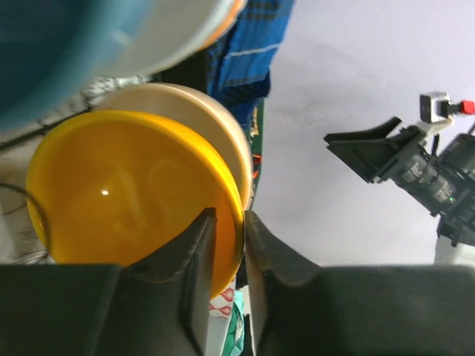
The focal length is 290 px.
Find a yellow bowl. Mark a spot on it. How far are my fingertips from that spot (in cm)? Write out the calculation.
Where the fingertips would meet: pixel (229, 215), depth ≈ 14.9 cm
Yellow bowl: pixel (121, 179), depth ≈ 17.0 cm
Forward = object depth - fingertip depth = 17.0 - 14.9 = 2.1 cm
Right of the fingertips ≈ -6.3 cm
Down from the fingertips ≈ -1.8 cm
Distance = √(forward² + right² + down²) = √(2.1² + (-6.3)² + (-1.8)²) = 6.9 cm
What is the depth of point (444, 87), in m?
0.594
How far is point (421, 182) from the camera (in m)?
0.425
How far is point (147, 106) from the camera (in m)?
0.165
